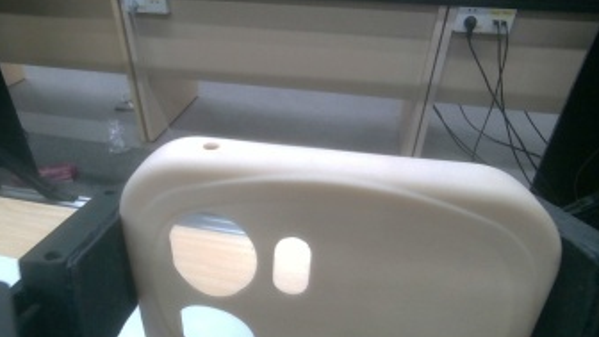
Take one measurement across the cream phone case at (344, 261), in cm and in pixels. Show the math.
Actual span ≈ 8.1 cm
Edge pixels: (131, 261), (558, 261)
Span in the image = 558 - 131 = 427 px
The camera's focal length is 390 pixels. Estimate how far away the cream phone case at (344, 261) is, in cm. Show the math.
Depth = focal length · actual span / span in the image = 390 · 8.1 / 427 = 7.4 cm
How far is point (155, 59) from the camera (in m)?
1.607
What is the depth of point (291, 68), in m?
1.513
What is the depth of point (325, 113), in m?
2.147
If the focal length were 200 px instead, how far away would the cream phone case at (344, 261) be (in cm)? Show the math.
Depth = focal length · actual span / span in the image = 200 · 8.1 / 427 = 3.8 cm
